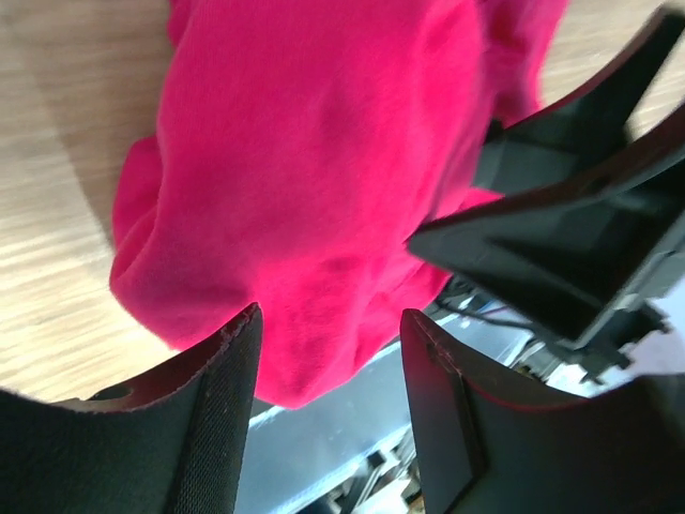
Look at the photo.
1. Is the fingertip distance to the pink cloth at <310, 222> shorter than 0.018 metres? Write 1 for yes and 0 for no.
0
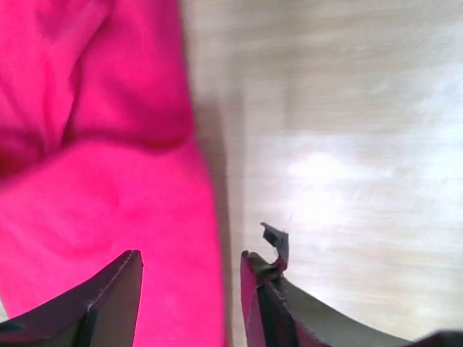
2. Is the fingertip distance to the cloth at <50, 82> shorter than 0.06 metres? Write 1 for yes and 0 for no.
0
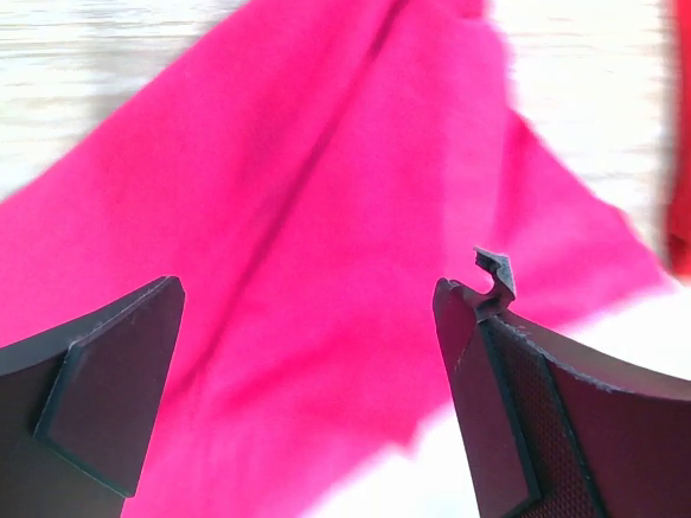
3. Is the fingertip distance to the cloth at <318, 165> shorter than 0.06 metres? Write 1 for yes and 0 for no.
0
